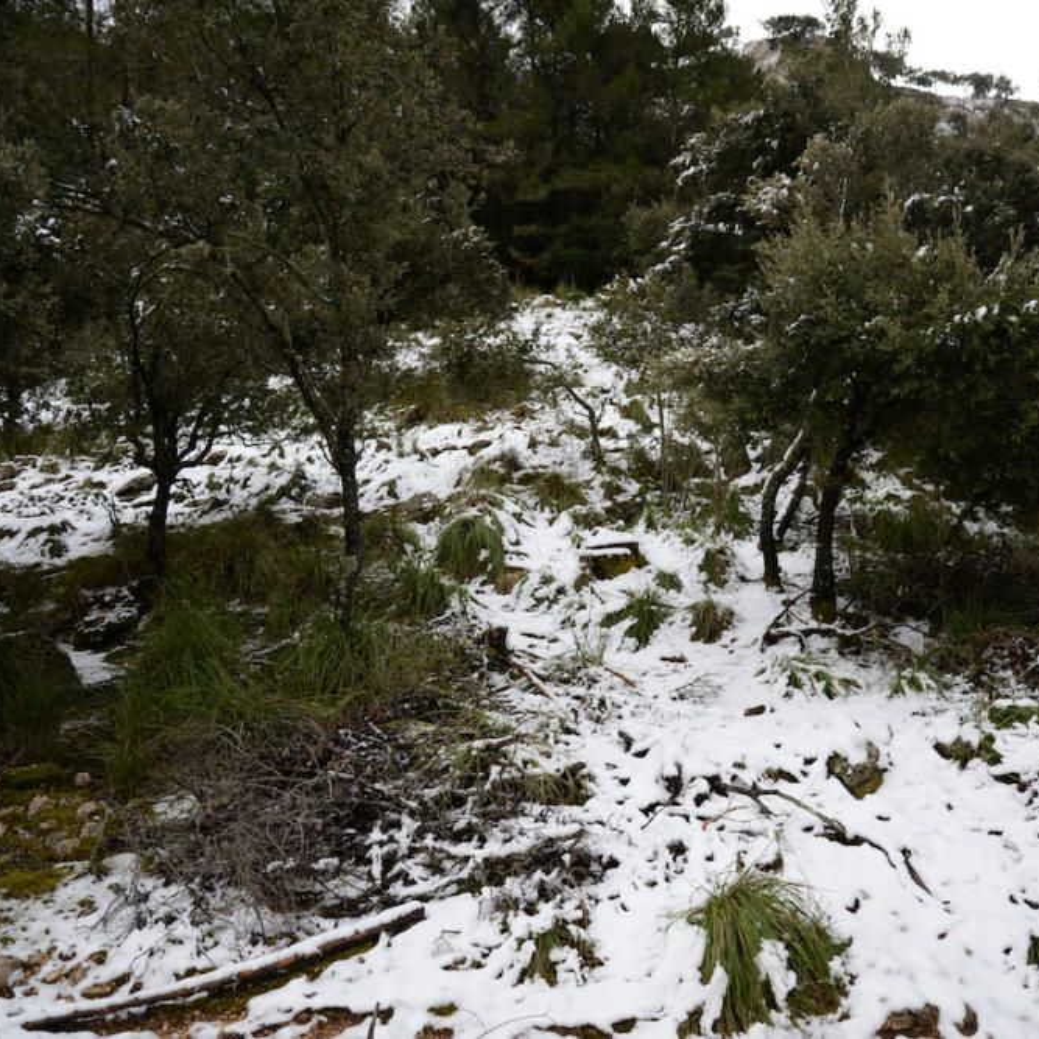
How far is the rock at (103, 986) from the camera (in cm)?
286.9
